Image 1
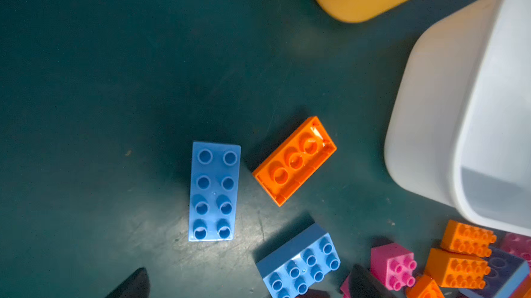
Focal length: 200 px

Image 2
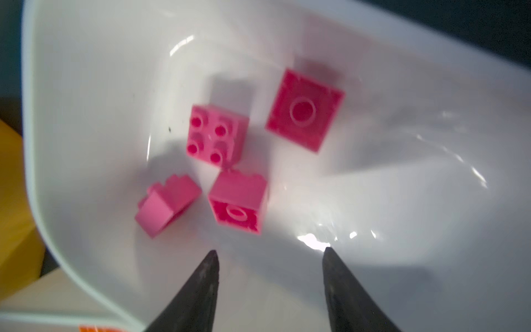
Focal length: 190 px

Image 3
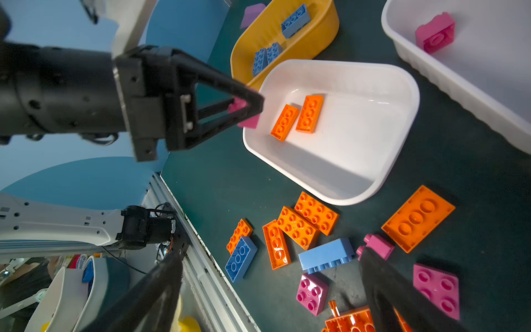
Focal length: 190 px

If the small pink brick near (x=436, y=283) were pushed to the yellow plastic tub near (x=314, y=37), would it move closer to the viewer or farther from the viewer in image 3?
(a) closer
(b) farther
b
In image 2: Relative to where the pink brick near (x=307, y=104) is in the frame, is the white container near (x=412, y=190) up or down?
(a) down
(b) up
a
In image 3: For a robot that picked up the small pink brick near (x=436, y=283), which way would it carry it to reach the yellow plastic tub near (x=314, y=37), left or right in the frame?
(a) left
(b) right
a
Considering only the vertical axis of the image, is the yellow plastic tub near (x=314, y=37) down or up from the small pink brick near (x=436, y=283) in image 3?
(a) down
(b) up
b
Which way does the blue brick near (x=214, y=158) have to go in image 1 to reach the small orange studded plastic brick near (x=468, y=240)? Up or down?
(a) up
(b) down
b
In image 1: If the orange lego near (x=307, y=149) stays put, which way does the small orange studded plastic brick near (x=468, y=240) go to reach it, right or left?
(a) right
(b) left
b
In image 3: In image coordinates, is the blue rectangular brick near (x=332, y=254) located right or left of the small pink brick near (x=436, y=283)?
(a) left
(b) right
a
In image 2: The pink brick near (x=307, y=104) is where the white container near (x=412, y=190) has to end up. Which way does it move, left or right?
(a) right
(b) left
b
